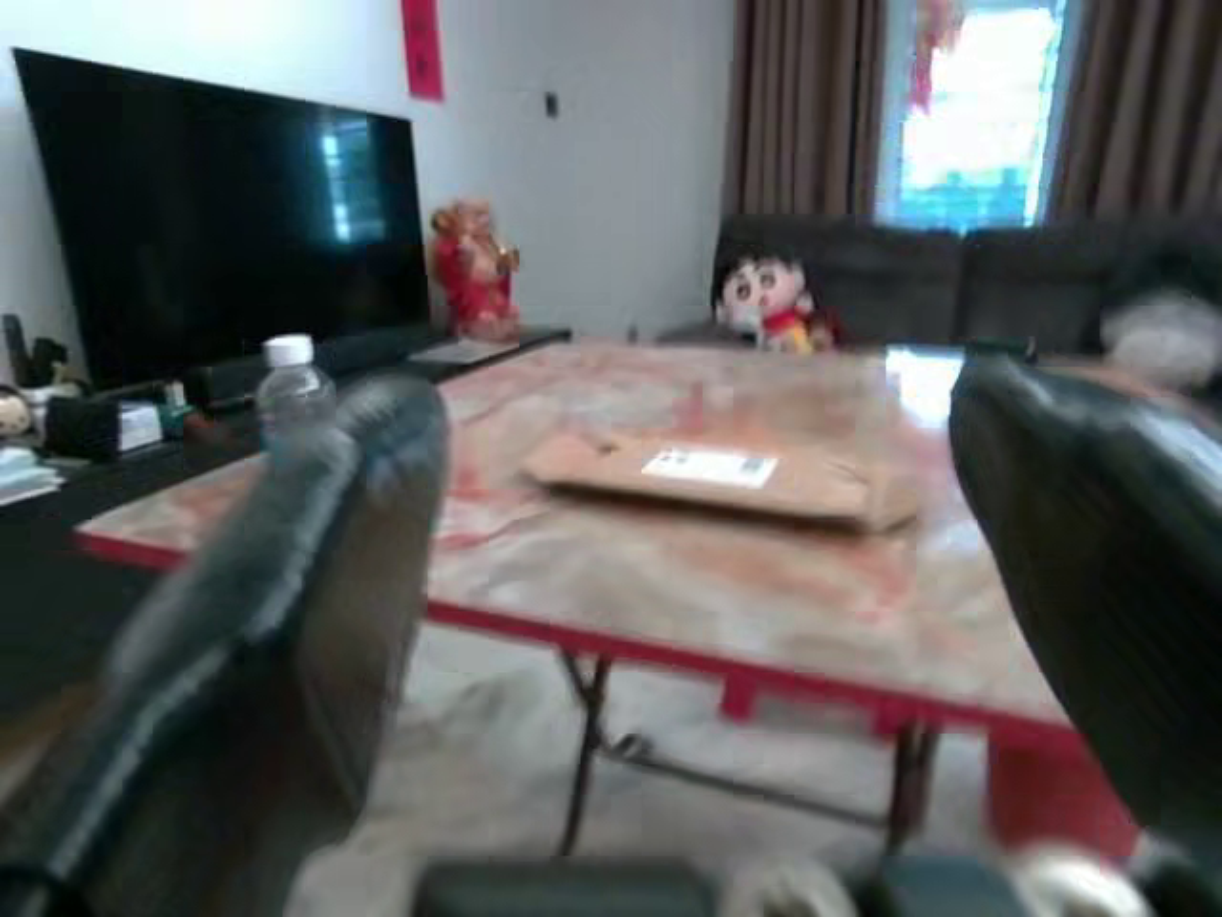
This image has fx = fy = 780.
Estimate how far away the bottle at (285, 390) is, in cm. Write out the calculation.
Physical span ≈ 5.7 cm
Endpoints: (257, 396), (332, 382)
Span in pixels = √((332 - 257)² + (396 - 382)²) = 76 px
Depth = focal length × physical span / span in pixels = 780 × 5.7 / 76 = 58.5 cm
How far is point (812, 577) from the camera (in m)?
0.471
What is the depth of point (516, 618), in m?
0.435
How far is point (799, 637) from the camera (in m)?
0.409
